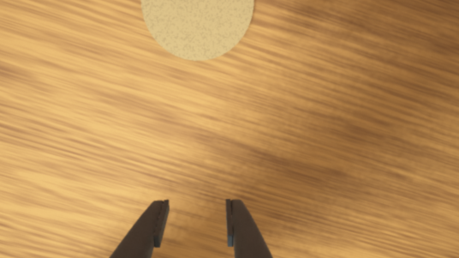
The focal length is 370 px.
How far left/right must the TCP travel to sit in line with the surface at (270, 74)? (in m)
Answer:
Right by 0.060 meters
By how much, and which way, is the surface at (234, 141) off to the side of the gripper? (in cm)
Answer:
Right by 2.7 centimeters
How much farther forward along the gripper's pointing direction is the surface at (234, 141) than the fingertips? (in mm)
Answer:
Approximately 204 millimeters
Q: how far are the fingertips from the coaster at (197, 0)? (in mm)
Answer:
Approximately 223 millimeters
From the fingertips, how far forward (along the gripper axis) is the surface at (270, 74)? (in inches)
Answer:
Approximately 8.0 inches
